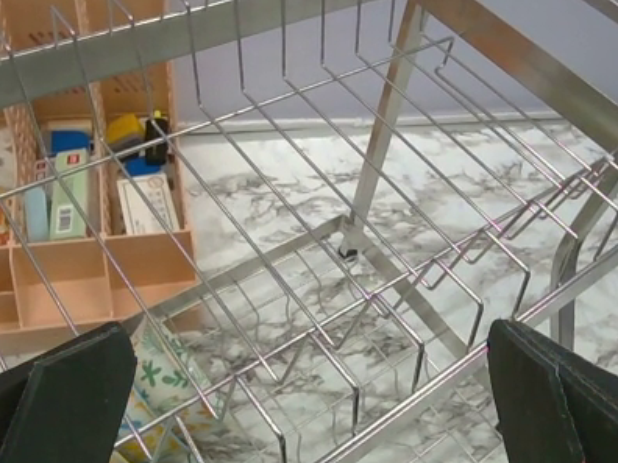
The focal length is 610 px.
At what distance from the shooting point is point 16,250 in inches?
22.46

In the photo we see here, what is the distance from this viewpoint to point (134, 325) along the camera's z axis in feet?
1.736

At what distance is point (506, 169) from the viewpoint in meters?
0.852

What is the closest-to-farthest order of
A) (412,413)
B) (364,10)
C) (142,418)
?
(412,413) < (142,418) < (364,10)

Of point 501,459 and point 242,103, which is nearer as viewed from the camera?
point 501,459

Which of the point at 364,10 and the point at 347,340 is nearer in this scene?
the point at 347,340

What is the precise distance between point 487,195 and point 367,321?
27.4 centimetres

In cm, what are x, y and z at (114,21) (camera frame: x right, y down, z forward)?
(-21.3, -23.1, 69.0)

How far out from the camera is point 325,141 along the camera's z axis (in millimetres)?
843

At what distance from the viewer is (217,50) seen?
79.0 centimetres

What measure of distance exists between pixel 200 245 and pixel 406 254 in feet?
0.796

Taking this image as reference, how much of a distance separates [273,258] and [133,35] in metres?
0.339

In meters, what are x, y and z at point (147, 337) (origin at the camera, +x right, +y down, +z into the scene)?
(-0.126, 0.083, 0.482)

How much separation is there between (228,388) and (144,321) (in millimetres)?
120

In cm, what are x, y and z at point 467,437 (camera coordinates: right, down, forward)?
(15.8, 20.6, 59.5)

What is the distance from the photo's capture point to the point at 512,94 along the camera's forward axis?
0.921 m

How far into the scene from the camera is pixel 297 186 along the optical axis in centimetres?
78.3

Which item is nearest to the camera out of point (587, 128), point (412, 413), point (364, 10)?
point (412, 413)

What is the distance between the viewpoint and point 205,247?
0.705 meters

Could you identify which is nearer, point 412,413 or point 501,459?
point 412,413

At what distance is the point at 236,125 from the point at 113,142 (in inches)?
6.52

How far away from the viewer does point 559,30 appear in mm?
849

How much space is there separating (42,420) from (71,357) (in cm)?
1.5
